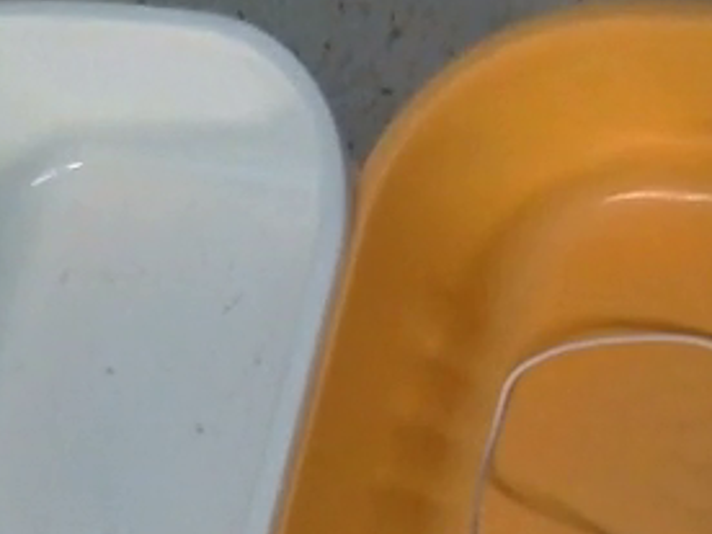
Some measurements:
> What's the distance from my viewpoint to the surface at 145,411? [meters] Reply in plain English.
The surface at 145,411 sits about 0.278m away.
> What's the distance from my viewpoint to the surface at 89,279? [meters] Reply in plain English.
The surface at 89,279 sits about 0.297m away.
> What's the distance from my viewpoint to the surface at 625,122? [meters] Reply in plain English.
The surface at 625,122 sits about 0.213m away.
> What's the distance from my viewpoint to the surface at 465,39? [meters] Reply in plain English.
The surface at 465,39 sits about 0.273m away.
